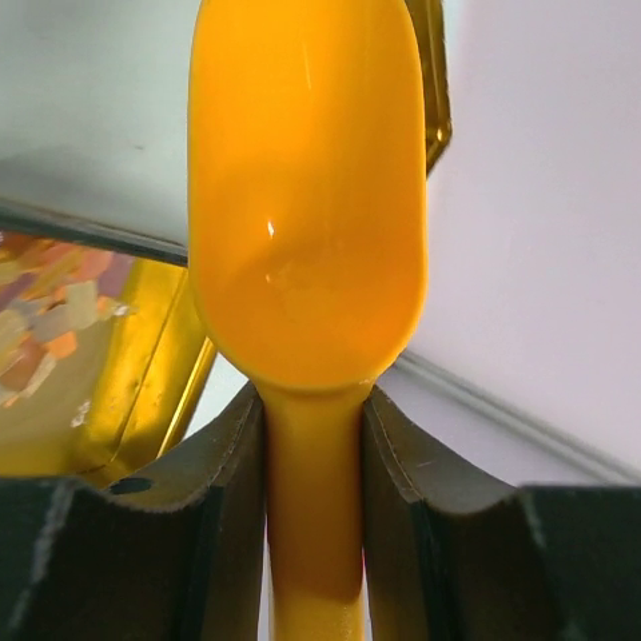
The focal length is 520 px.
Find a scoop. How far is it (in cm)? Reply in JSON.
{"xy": [309, 192], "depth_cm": 11.1}
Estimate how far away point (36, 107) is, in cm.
23.3
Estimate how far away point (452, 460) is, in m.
0.09
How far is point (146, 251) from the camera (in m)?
0.27
